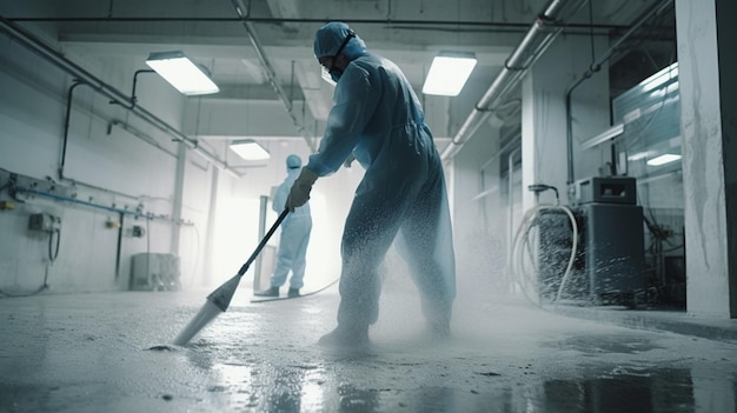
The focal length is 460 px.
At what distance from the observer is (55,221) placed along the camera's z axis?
441 cm

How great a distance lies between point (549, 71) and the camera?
4.62 m

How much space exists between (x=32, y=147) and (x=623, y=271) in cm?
506

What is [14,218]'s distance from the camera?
13.1 ft

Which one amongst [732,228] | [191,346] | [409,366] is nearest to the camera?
[409,366]

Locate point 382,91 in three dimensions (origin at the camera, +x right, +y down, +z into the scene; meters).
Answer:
(0.05, -0.39, 1.55)

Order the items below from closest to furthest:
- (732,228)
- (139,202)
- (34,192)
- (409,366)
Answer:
(409,366) < (732,228) < (34,192) < (139,202)

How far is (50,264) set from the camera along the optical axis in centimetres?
445

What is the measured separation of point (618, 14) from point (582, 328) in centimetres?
369

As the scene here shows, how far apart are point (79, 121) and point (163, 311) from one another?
10.5 feet

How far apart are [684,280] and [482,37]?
2.99 metres

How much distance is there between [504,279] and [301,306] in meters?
2.90

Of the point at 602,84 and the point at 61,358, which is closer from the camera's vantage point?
the point at 61,358

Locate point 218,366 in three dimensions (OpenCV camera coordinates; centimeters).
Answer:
(-35, 37, 107)

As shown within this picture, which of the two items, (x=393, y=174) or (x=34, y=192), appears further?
(x=34, y=192)

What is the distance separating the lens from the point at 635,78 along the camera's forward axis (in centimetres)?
550

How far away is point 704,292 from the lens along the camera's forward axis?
221cm

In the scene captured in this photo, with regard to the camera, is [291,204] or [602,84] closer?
[291,204]

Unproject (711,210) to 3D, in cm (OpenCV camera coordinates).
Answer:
(163, 2, 219)

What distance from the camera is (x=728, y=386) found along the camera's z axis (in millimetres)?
960

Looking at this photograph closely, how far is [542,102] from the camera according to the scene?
457 centimetres

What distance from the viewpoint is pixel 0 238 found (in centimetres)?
383

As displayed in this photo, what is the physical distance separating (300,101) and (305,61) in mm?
2224
